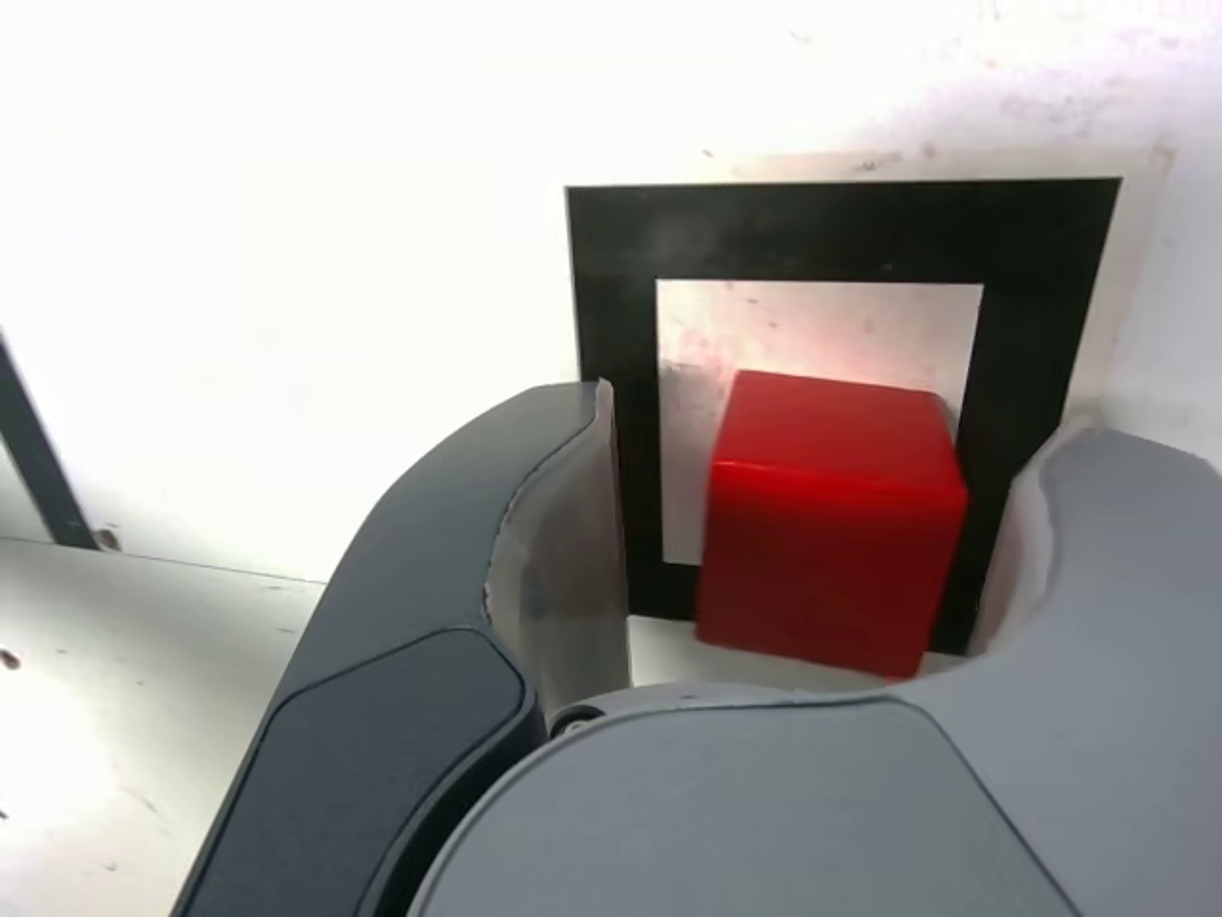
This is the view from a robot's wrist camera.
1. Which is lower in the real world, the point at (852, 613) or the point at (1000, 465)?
the point at (1000, 465)
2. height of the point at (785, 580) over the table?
4.1 cm
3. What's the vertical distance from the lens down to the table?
14.9 cm
